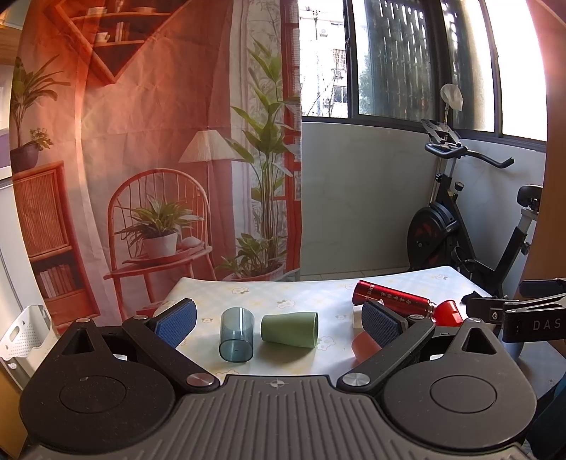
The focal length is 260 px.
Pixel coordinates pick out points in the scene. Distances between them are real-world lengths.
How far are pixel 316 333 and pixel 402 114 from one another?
1.752m

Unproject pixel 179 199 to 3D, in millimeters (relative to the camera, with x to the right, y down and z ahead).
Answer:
(-366, -148, 924)

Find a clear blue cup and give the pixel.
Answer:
(236, 334)

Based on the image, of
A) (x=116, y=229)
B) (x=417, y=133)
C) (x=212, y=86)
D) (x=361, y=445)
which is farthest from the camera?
(x=417, y=133)

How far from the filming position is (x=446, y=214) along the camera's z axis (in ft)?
3.947

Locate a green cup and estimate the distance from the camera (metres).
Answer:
(290, 329), 0.461 metres

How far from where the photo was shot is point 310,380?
61mm

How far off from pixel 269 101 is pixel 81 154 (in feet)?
2.575

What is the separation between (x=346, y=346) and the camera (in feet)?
1.578

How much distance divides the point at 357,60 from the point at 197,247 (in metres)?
1.523

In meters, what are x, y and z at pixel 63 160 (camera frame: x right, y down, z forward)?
(-0.680, -0.252, 0.602)

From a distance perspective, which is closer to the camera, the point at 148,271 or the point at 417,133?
the point at 148,271

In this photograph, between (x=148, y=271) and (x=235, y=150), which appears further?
(x=235, y=150)

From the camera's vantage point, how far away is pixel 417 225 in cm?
147.2

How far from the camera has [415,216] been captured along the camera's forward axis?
1.505 meters

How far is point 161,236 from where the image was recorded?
3.007 ft

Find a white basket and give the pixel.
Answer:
[21,333]

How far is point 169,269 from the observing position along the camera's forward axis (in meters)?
0.967

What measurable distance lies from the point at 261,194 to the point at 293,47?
0.739m

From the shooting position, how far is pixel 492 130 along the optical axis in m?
1.117
